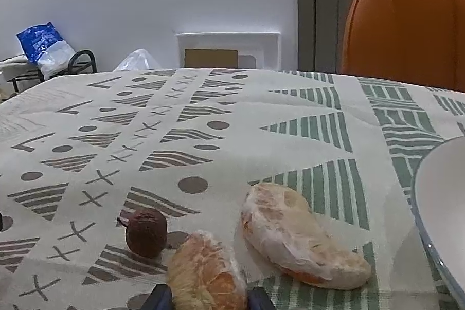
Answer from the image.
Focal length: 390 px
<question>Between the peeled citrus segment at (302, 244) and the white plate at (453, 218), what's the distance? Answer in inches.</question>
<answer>Close to 3.6 inches.</answer>
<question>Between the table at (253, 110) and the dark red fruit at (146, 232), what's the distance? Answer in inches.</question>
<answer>Close to 7.5 inches.</answer>
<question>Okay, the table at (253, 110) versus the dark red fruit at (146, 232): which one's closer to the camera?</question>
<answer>The dark red fruit is closer to the camera.</answer>
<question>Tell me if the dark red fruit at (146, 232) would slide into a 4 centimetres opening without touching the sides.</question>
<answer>yes</answer>
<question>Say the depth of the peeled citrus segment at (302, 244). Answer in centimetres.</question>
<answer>Close to 17.9 centimetres.</answer>
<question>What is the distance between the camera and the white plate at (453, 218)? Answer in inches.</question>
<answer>Roughly 7.2 inches.</answer>
